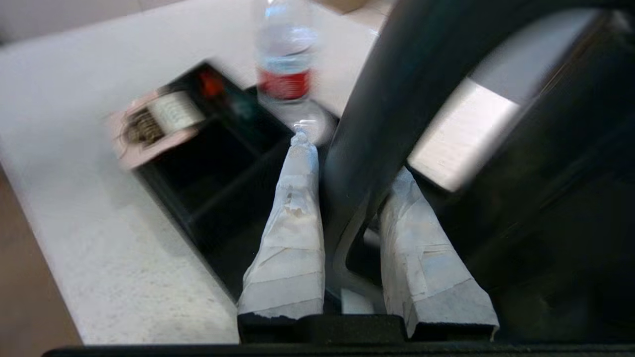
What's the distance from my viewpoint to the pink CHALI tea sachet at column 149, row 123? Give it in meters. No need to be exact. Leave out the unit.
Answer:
0.31
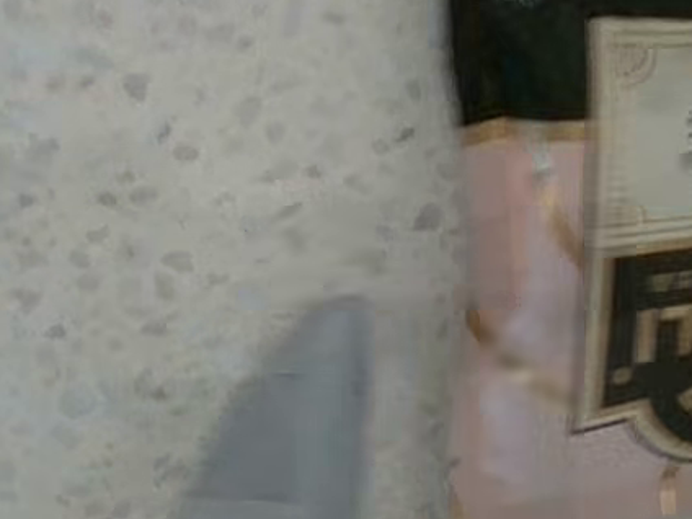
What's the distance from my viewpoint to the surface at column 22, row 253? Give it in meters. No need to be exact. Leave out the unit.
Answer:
0.14
